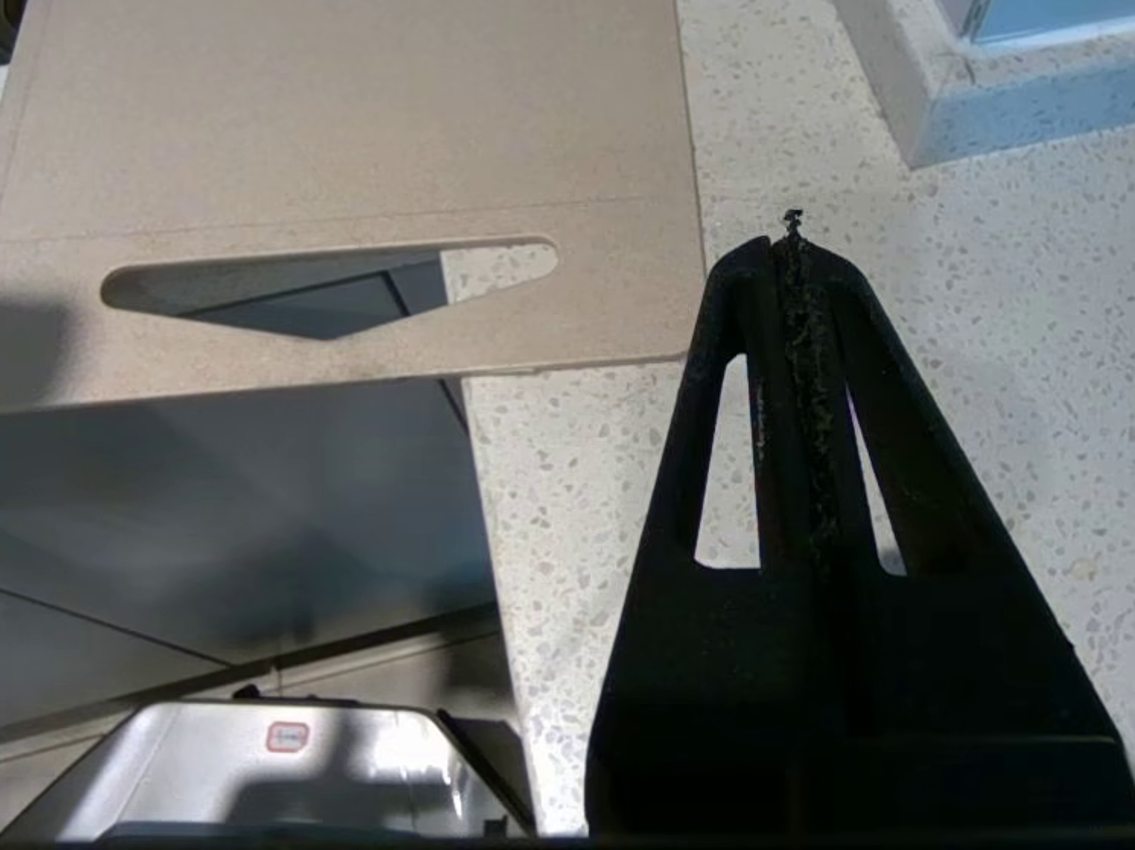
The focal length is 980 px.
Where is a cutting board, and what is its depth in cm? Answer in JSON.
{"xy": [346, 61], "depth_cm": 37.4}
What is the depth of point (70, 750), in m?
0.961
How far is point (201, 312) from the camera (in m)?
0.332
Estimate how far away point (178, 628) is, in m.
0.742
